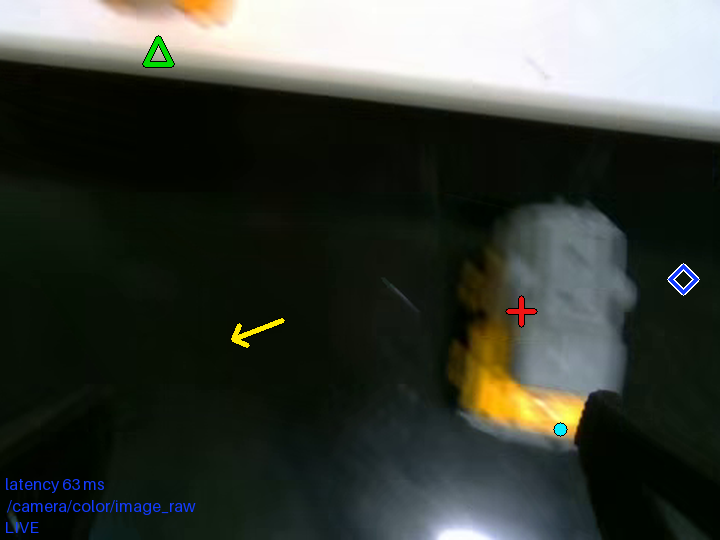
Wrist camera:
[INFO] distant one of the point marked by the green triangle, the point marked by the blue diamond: The point marked by the blue diamond.
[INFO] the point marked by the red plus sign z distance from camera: 22.1 centimetres.
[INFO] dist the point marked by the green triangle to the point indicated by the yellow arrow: 15.1 centimetres.
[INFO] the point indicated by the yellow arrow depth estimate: 27.0 centimetres.
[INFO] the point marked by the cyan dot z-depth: 22.9 centimetres.
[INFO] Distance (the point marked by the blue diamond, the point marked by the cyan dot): 13.2 centimetres.
